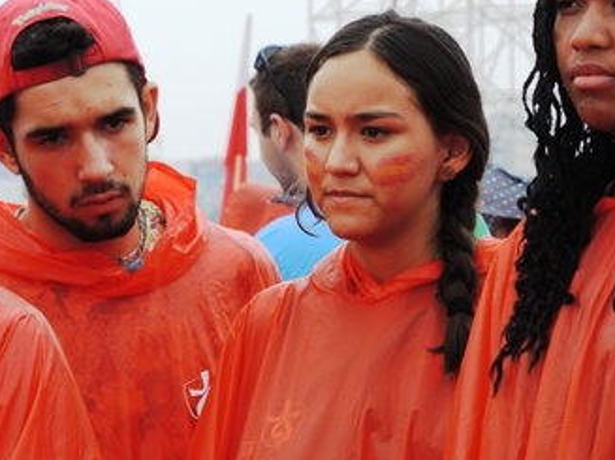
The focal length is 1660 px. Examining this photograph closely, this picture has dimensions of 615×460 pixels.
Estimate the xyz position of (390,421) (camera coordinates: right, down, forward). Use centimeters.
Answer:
(15, 34, 294)

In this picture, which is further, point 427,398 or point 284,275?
point 284,275

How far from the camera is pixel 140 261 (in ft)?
11.3

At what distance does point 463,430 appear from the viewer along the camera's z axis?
8.75ft

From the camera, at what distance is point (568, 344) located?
8.24 feet

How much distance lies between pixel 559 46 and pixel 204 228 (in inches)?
49.4

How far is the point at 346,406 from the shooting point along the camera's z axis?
296 centimetres

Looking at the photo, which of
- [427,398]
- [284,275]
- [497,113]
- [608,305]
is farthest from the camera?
[497,113]

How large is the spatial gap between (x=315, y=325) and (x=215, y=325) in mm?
404

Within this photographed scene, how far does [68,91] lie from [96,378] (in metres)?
0.58

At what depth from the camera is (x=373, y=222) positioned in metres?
3.03

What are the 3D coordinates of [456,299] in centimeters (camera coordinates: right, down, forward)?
(27, 13, 298)

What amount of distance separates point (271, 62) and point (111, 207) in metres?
2.05

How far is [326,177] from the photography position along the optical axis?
120 inches

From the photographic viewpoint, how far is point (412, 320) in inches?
119

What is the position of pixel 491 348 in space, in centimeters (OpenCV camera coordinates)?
(30, 19, 270)

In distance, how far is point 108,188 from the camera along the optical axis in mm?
3299

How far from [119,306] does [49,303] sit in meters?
0.14

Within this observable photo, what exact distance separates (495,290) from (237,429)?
646mm

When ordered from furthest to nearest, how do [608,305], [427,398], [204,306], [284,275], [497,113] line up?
[497,113] > [284,275] > [204,306] > [427,398] > [608,305]

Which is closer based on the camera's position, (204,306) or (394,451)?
(394,451)

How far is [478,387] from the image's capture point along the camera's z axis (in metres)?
2.69
